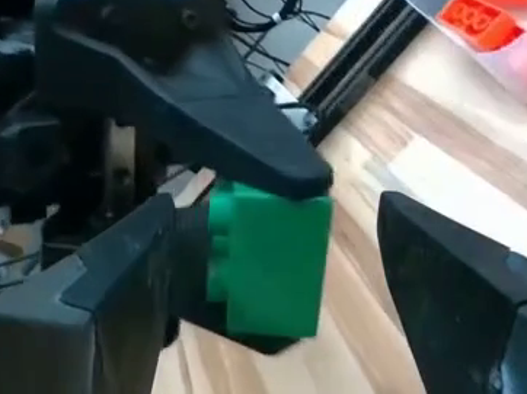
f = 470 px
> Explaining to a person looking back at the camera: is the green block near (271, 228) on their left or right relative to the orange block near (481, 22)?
right
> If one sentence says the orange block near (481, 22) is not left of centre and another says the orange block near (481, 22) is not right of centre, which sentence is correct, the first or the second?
the first
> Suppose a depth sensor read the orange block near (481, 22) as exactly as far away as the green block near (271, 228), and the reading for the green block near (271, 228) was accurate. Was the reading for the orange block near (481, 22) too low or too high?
too low
